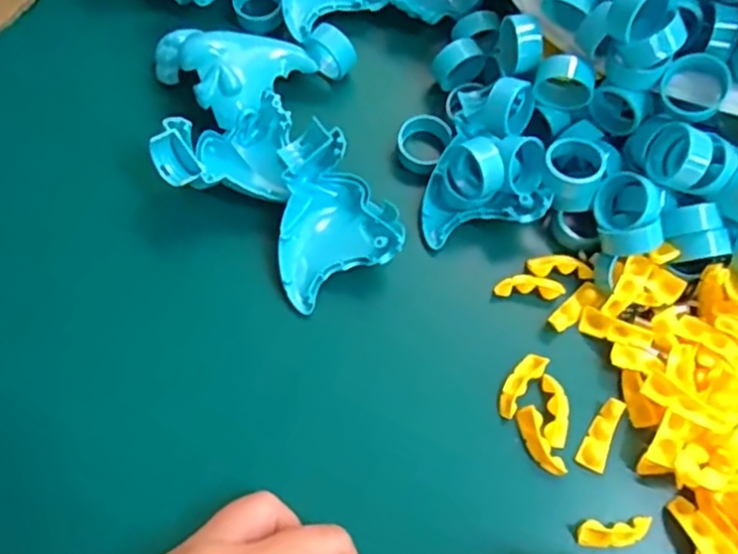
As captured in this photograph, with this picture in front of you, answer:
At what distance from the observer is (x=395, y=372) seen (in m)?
0.307

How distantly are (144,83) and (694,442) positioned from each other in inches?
11.76

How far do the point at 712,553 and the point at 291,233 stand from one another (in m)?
0.211

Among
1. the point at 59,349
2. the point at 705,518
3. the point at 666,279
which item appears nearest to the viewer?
the point at 705,518

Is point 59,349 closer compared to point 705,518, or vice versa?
point 705,518

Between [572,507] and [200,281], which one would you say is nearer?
[572,507]

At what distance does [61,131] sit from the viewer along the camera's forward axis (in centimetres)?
34.3

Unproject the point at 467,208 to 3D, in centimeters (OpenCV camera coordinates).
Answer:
(4.5, -3.1, 31.1)

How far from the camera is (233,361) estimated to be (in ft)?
1.020

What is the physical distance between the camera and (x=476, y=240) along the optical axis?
12.41 inches

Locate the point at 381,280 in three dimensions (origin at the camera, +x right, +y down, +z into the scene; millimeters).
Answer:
(6, 2, 308)

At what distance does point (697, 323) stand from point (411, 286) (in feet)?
0.401

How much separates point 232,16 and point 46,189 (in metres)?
0.129

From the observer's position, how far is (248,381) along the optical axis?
1.013 feet

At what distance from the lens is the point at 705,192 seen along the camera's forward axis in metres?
0.285

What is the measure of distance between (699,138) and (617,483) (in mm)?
142

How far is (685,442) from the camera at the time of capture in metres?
0.279

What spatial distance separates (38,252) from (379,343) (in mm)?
182

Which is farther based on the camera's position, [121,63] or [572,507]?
[121,63]

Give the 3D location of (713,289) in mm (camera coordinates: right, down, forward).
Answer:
(146, 5, 294)

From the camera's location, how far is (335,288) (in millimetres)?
304

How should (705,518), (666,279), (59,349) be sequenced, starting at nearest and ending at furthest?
(705,518)
(666,279)
(59,349)

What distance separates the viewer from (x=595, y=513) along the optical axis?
10.94 inches
